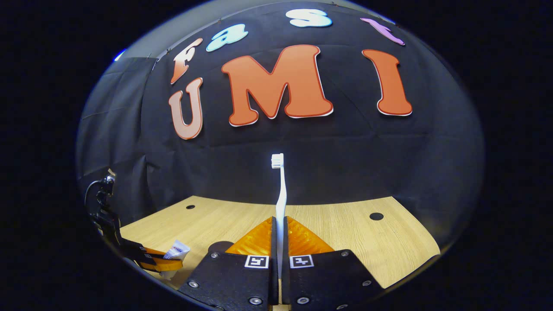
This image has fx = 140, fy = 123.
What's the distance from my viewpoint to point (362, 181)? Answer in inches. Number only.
17.4
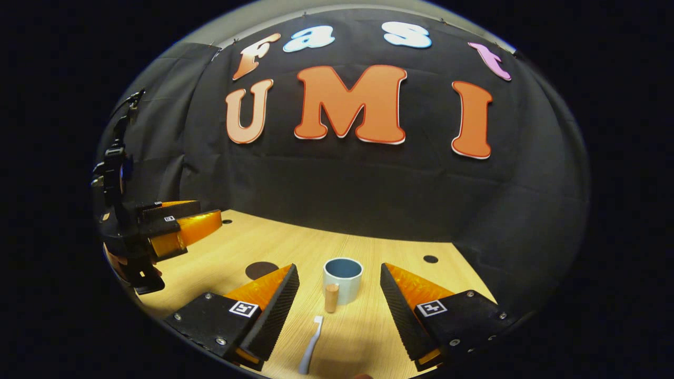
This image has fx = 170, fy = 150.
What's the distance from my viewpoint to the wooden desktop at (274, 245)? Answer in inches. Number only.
19.2
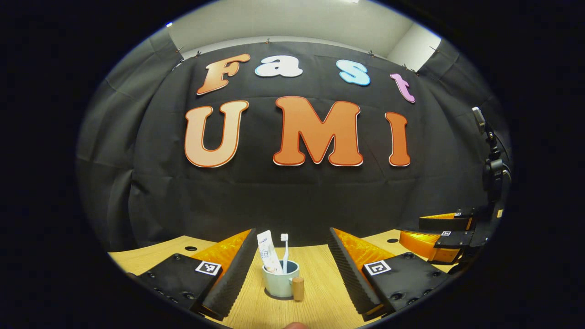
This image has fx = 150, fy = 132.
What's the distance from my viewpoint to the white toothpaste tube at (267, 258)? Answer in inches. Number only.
10.5
